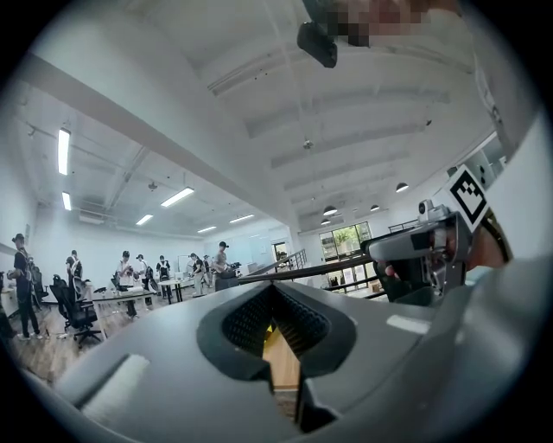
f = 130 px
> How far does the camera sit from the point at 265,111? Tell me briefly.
7.0 feet.
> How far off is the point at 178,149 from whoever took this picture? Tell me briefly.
I'd estimate 2.9 feet.
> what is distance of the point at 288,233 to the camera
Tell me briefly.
Around 20.0 feet.
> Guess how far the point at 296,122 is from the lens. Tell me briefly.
Maybe 8.3 feet.
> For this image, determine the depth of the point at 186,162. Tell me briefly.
Around 3.5 feet.
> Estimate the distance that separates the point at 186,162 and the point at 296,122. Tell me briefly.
They're about 8.5 feet apart.
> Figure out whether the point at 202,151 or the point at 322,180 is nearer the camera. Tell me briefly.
Pretty sure it's the point at 202,151.
